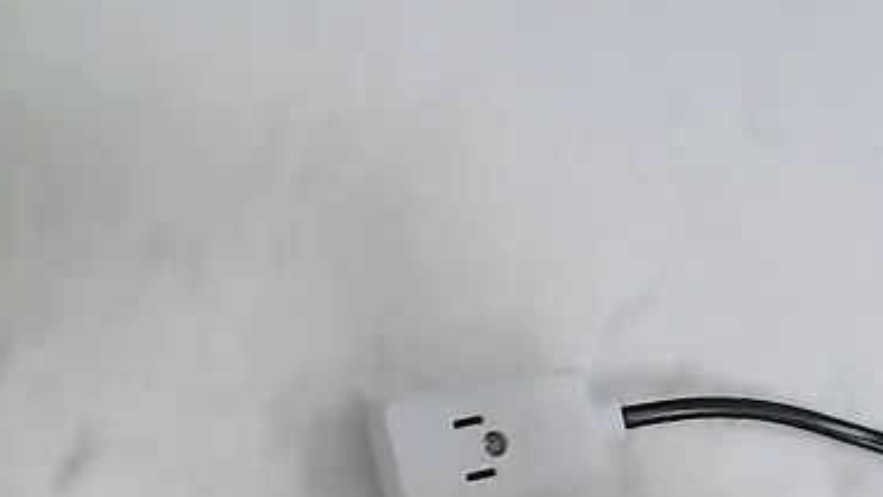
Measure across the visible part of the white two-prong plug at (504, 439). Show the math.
True size ≈ 5.5 cm
Opposite edges: (377, 467), (596, 420)
Size in pixels = √((596 − 377)² + (467 − 420)²) = 224 px
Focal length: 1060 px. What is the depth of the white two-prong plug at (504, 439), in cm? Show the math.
Distance from the camera = focal length × true size / size in pixels = 1060 × 5.5 / 224 = 26.0 cm
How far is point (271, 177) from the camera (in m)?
0.273
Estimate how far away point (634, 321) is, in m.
0.277
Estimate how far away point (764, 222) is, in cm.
28.8
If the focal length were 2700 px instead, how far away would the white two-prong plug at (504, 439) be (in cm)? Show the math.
Distance from the camera = focal length × true size / size in pixels = 2700 × 5.5 / 224 = 66.3 cm
